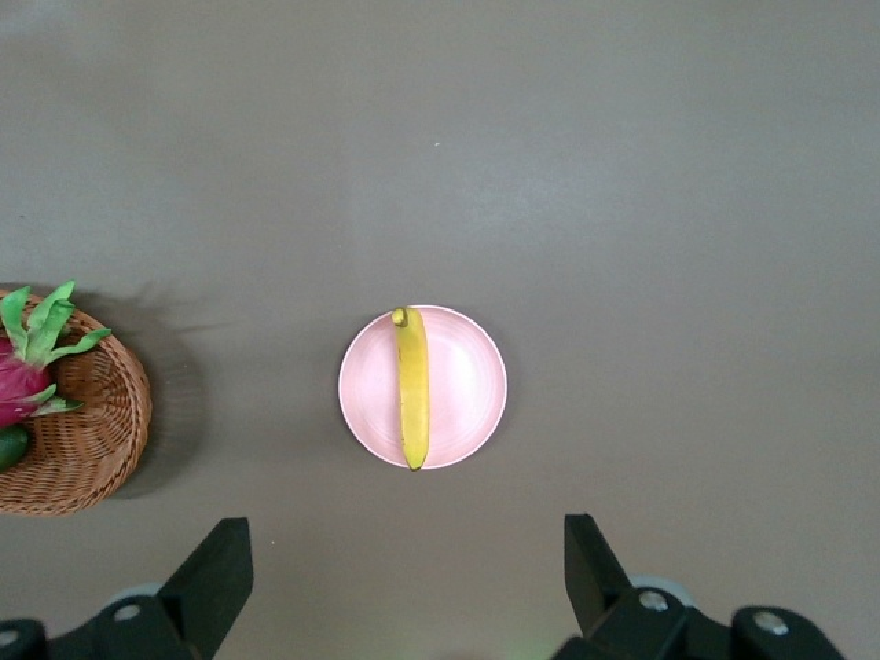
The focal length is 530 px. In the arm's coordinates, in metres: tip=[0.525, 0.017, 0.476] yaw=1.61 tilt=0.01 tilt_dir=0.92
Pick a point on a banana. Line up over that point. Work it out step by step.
Banana: at (407, 319)
Where the gripper would land: (426, 338)
Gap right in the picture ≈ -0.019 m
Gap up in the picture ≈ 0.023 m
Picture right, in the arm's axes = (cos(yaw), sin(yaw)) = (cos(1.61), sin(1.61)) = (-0.039, 0.999)
Picture up, in the arm's axes = (-sin(yaw), cos(yaw)) = (-0.999, -0.039)
Move = gap right × picture right + gap up × picture up = -0.019 × (-0.039, 0.999) + 0.023 × (-0.999, -0.039) = (-0.022, -0.020) m
Goal = tip + move = (0.525, 0.017) + (-0.022, -0.020) = (0.503, -0.003) m
Distance to move = √((-0.022)² + (-0.020)²) = 0.030 m
Lined up before the move (within 0.02 m)? 0.030 ≥ 0.02, so no
